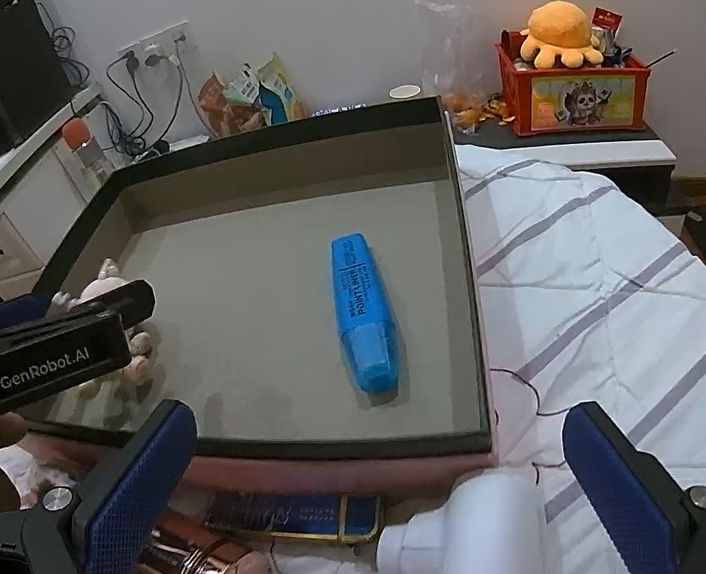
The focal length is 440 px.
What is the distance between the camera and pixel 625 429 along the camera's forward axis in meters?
0.15

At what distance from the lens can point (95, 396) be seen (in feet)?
0.79

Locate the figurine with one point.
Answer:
(99, 286)

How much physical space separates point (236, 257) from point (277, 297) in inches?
2.27

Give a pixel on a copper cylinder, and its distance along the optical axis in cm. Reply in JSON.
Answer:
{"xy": [200, 570], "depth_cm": 12.5}

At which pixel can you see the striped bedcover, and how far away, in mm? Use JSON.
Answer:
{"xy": [635, 292], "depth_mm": 198}

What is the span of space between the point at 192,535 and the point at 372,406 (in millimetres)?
99

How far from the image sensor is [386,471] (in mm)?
139

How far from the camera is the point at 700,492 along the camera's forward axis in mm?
59

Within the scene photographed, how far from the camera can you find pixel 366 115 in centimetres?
28.9

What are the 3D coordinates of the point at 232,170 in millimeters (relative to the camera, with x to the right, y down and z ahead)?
(-94, -90, 325)

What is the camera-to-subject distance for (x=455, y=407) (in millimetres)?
186

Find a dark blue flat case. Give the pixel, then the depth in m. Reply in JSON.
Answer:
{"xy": [293, 513], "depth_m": 0.160}

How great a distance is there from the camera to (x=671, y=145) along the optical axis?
1049 millimetres

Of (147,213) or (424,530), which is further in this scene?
(147,213)

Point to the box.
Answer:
(459, 251)

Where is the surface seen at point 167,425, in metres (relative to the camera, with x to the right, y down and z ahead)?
(-0.045, 0.033, 0.096)

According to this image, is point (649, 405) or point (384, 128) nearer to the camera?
point (649, 405)

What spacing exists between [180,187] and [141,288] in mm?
176

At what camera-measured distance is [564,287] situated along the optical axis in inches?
8.43

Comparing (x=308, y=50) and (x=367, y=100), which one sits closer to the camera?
(x=308, y=50)
